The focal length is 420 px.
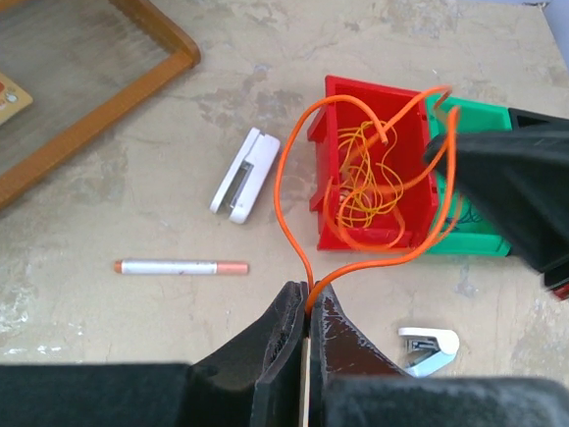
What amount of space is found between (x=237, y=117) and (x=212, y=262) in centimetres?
17.4

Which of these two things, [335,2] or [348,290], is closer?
[348,290]

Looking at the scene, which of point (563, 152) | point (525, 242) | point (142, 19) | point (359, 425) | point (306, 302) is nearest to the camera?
point (359, 425)

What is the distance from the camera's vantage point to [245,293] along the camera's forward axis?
43.4 centimetres

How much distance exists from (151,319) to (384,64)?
43.8 cm

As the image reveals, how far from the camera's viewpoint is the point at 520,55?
66.1cm

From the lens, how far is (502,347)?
0.481 m

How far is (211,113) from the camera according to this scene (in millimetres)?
491

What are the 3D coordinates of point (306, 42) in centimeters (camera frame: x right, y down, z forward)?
(3.0, -22.5, 55.8)

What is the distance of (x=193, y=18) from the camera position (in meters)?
0.527

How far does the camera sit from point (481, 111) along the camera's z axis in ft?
1.612

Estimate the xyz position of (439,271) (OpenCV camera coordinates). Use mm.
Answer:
(188, 70, 494)

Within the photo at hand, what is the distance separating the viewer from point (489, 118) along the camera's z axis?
0.499 meters

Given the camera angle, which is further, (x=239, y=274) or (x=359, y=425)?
(x=239, y=274)

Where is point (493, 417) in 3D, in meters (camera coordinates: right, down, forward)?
(0.015, 0.015, 0.029)

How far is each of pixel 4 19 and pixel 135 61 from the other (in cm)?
12.7

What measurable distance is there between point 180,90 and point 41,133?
0.471 feet

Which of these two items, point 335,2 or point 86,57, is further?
point 335,2

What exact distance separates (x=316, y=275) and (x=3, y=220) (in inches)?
11.71

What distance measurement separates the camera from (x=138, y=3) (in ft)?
1.566

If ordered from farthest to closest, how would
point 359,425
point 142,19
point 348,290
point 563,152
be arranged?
point 142,19 → point 348,290 → point 563,152 → point 359,425

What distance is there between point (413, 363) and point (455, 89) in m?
0.395

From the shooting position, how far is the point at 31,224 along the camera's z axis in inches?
16.20
